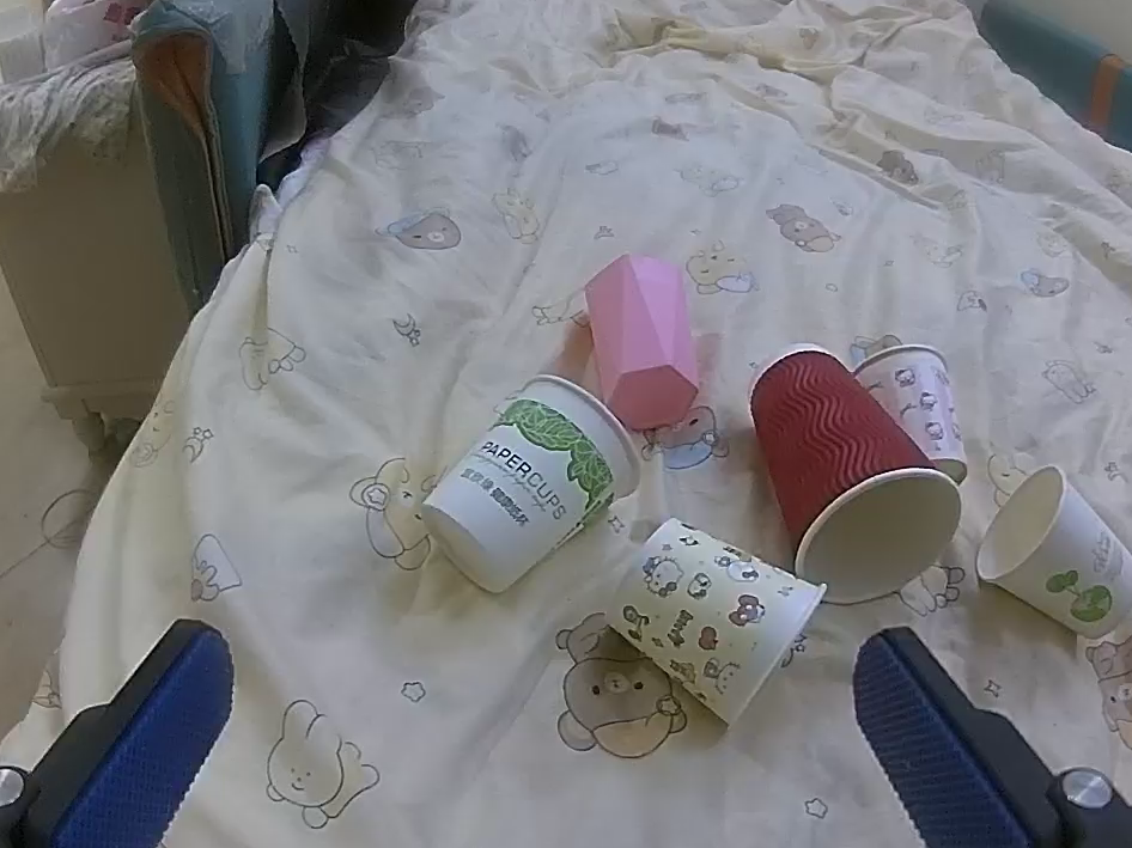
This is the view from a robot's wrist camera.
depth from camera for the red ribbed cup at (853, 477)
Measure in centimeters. 30.1 cm
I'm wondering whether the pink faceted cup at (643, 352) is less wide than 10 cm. Yes
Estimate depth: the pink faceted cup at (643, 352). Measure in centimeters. 40.3 cm
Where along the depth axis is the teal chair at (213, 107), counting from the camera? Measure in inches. 19.3 in
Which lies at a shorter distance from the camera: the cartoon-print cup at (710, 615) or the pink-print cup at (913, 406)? The cartoon-print cup
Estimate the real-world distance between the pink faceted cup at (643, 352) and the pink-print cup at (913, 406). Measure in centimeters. 15.6 cm
